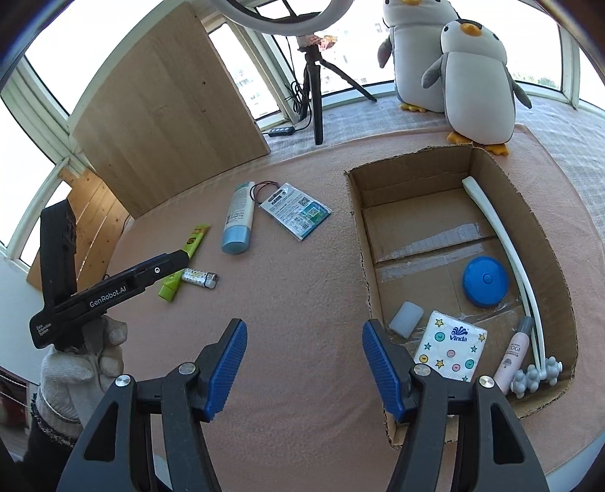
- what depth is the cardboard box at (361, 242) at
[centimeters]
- Somewhere near 19 cm.
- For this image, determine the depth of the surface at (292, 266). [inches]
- Around 11 in.
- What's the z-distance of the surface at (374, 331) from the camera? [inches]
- Approximately 4 in.
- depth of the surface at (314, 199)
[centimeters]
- It's about 33 cm away.
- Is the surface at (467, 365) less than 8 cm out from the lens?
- Nope.
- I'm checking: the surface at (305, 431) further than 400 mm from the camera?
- Nope.
